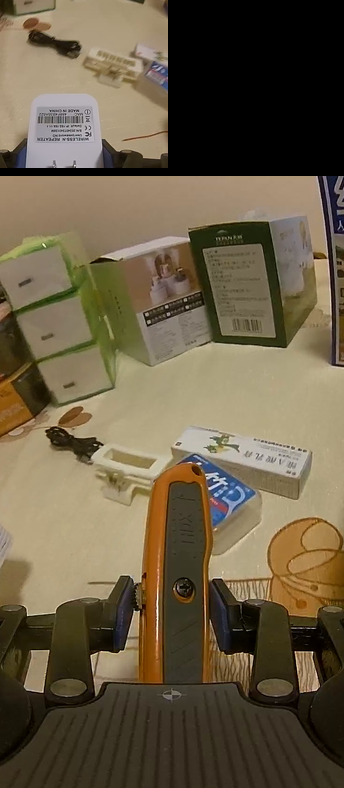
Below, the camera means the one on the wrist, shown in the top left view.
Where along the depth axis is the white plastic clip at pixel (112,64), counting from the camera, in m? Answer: 0.271m.
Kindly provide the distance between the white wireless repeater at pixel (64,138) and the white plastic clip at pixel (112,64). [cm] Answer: 17.1cm.
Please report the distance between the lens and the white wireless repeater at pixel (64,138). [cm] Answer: 13.5cm.
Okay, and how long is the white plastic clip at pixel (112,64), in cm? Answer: 9.0cm.
